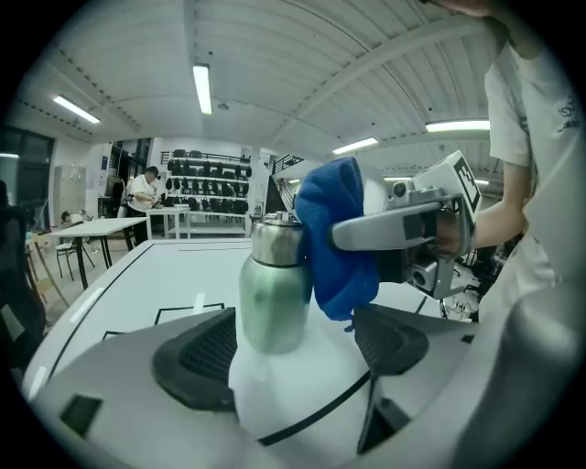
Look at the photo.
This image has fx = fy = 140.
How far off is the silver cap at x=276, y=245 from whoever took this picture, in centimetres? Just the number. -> 10.7
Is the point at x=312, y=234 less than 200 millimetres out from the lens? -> Yes
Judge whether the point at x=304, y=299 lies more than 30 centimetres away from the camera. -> No
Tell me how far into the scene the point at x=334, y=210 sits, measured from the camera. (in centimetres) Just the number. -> 12.4
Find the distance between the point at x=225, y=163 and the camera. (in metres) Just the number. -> 2.700
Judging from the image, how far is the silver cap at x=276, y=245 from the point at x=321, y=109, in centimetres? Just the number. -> 296.5
